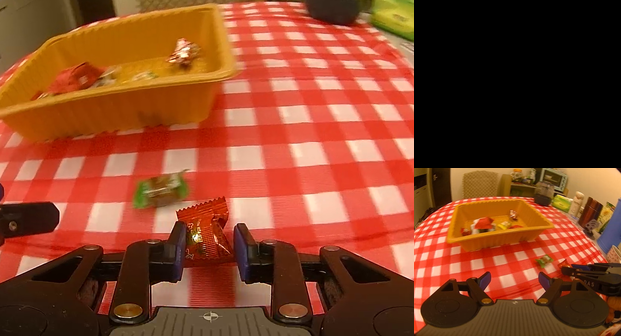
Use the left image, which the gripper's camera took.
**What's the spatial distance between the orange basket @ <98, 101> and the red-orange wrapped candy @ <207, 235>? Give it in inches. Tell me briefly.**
Close to 6.6 inches.

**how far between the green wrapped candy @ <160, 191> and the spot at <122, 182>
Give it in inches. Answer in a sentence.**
It's about 1.9 inches.

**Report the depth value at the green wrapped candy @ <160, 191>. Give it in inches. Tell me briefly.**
Maybe 7.9 inches.

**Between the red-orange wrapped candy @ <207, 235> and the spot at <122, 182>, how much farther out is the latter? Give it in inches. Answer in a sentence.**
It's 3.8 inches farther away.

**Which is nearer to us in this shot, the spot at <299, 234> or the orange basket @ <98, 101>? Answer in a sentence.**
The nearer one is the spot at <299, 234>.

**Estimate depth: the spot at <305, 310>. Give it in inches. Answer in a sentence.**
I'd say 2.3 inches.

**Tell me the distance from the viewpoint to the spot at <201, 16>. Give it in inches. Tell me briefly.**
Roughly 13.7 inches.

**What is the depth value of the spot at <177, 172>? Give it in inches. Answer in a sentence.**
I'd estimate 8.3 inches.

